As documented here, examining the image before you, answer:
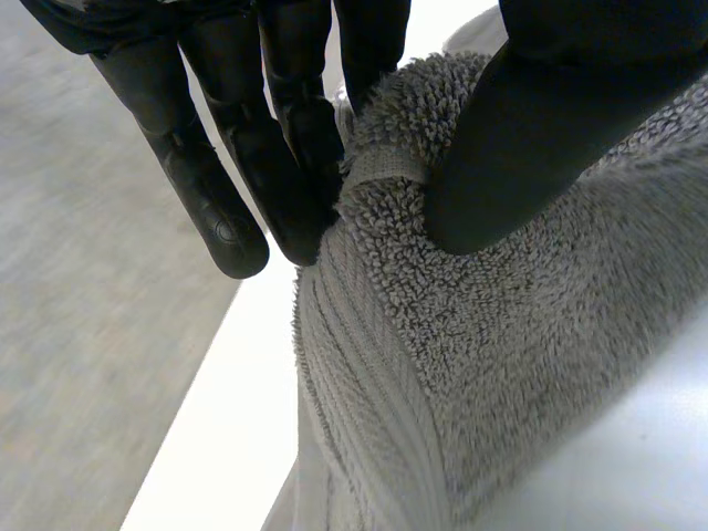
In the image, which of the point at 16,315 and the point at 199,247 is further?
the point at 199,247

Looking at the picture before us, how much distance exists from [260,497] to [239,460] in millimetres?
63

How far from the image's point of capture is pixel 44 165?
0.541m

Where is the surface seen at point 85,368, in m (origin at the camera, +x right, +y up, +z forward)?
(-0.341, -0.126, 0.545)

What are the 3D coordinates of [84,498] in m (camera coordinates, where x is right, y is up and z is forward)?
(-0.333, -0.282, 0.530)

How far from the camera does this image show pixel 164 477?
525mm

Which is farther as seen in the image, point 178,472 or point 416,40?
point 416,40

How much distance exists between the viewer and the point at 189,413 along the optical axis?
57.1 centimetres

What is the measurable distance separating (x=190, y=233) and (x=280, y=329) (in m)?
0.253

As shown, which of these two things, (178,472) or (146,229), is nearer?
(178,472)

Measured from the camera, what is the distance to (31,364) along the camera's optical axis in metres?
0.512

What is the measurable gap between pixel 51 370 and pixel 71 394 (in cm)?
3.8

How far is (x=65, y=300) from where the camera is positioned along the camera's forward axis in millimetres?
540

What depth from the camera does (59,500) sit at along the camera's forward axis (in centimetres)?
51.4

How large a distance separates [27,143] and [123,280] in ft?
0.661

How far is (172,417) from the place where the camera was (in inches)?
23.65

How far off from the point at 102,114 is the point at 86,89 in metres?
0.036

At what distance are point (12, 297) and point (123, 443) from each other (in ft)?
0.741

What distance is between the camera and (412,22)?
707 millimetres

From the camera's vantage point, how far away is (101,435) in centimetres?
54.7

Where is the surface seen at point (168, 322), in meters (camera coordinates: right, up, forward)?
(-0.264, -0.076, 0.613)
